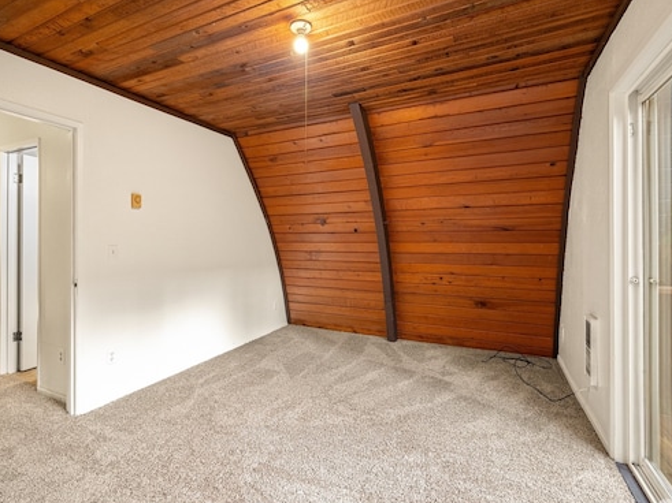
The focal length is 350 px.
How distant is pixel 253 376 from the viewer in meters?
3.10

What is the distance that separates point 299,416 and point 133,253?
1739 millimetres

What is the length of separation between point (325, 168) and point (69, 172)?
214cm

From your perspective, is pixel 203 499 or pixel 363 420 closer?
pixel 203 499

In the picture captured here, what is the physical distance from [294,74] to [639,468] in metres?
2.95

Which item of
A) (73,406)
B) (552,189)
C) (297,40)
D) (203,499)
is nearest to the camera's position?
(203,499)

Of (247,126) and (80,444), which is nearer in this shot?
(80,444)

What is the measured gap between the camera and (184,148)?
315cm

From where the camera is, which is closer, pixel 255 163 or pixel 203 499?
pixel 203 499

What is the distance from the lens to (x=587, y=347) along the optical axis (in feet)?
7.63

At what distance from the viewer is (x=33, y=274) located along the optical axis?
3135mm

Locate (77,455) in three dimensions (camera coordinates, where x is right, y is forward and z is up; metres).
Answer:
(-1.43, 1.92, -1.12)

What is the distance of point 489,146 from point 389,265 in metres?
1.48

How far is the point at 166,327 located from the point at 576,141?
3.58 meters

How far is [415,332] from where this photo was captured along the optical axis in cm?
412

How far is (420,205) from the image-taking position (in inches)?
135

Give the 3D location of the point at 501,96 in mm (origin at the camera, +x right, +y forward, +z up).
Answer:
(1241, 2705, 1176)

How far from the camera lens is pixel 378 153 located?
3275 millimetres

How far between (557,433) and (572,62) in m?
2.31

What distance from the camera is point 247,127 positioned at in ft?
11.5

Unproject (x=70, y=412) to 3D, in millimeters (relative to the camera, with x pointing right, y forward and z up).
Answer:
(-1792, 2338, -1079)

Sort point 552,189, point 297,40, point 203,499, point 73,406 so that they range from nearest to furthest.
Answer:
point 203,499 → point 297,40 → point 73,406 → point 552,189

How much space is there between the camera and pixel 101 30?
6.06 ft
